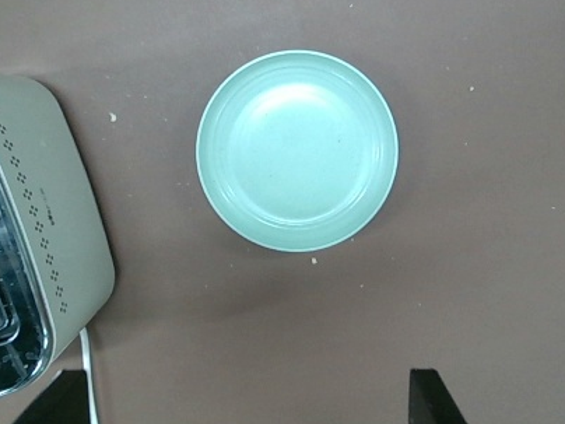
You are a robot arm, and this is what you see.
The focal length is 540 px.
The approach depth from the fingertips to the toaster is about 268 millimetres.
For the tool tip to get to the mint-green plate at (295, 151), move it 20 millimetres right, 52 millimetres up and 393 millimetres forward.
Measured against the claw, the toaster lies left.
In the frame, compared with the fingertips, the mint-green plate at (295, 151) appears higher.
